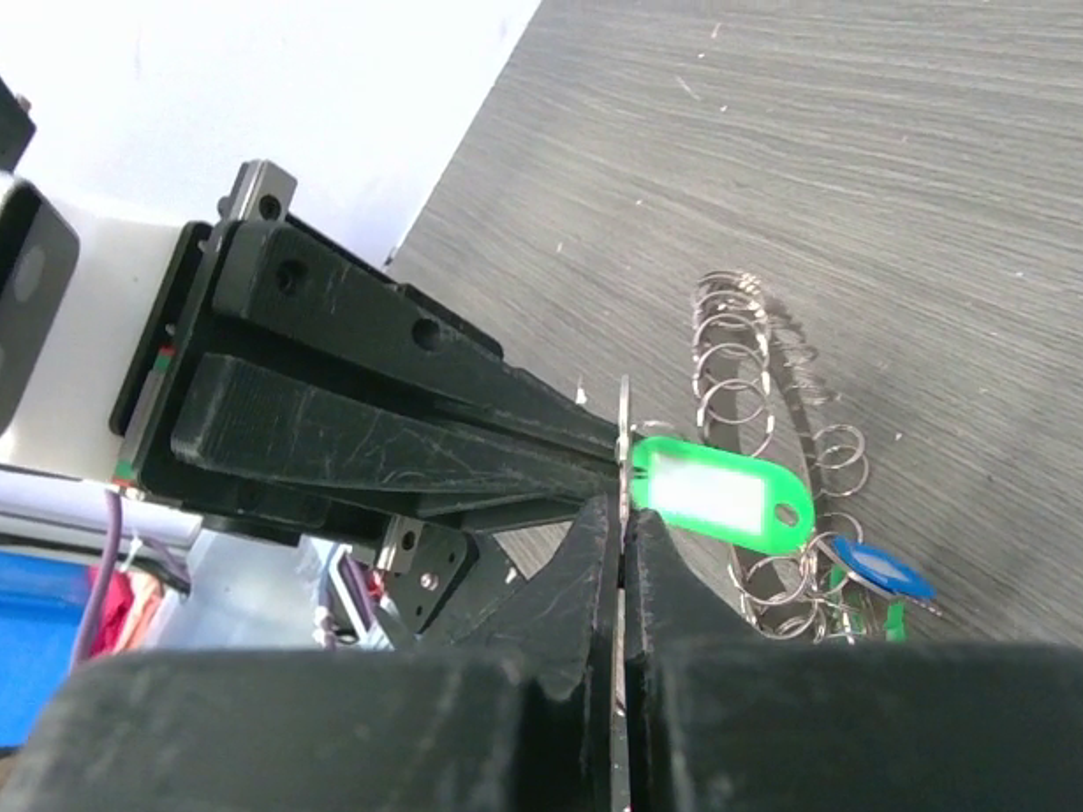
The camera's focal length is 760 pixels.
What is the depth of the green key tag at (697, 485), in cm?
18.2
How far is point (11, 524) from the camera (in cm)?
66.6
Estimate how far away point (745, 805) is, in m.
0.031
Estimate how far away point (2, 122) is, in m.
0.118
